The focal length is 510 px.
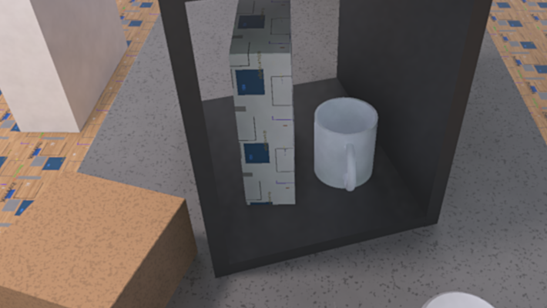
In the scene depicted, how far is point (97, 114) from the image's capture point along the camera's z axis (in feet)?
6.27

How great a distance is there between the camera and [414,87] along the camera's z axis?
54.3 cm

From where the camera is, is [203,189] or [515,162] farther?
[515,162]

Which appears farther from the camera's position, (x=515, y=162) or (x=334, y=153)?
(x=515, y=162)

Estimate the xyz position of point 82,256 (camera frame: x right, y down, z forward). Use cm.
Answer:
(-17.3, 9.3, 47.3)

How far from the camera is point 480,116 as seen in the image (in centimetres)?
74.1

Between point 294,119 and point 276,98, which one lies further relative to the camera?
point 294,119

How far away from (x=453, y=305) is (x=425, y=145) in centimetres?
16.8

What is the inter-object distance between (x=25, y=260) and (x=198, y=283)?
0.551 feet

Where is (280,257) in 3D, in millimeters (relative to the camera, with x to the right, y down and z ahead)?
(7, 113, 558)

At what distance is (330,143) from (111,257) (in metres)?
0.26

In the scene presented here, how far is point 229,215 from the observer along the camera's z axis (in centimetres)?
59.5

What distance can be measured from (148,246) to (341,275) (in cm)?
20.6

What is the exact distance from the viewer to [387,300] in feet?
1.70

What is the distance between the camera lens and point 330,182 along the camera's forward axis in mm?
619

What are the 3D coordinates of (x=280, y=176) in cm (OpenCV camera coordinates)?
(0.8, 2.6, 57.4)

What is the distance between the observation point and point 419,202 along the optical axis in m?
0.59

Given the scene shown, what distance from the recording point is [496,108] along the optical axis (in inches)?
29.70

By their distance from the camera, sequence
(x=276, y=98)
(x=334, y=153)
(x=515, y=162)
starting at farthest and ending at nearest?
(x=515, y=162) > (x=334, y=153) > (x=276, y=98)

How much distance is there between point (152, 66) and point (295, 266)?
0.48m

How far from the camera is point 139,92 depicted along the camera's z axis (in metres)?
0.83

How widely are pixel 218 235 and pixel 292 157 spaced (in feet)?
0.38

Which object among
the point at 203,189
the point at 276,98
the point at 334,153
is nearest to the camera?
the point at 203,189
